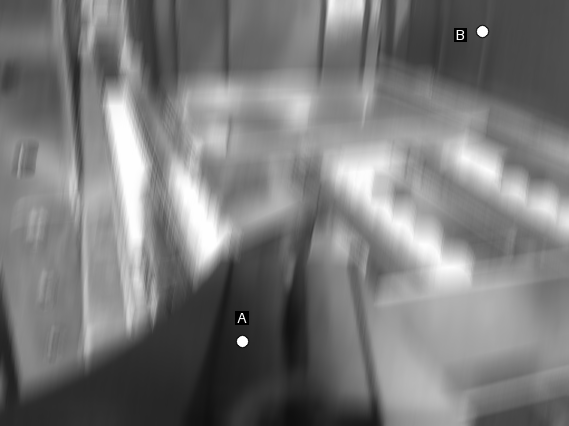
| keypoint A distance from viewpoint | 8.6 cm |
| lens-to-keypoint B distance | 78.3 cm |
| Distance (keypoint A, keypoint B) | 80.6 cm |
